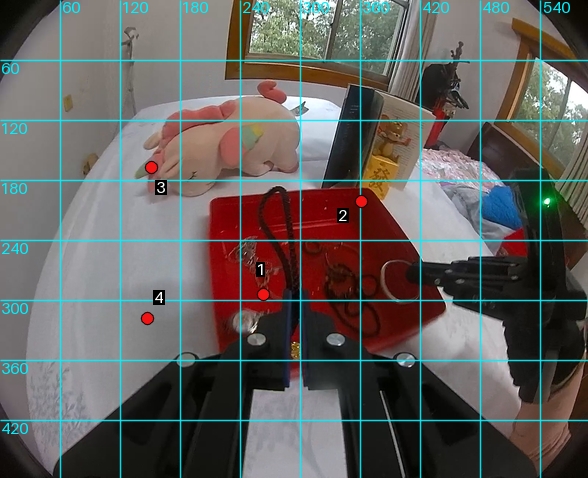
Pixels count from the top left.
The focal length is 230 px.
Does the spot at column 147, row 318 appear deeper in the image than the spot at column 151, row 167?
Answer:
no
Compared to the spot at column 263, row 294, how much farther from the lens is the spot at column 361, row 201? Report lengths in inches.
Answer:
3.1 in
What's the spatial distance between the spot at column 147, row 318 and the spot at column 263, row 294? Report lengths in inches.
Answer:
6.1 in
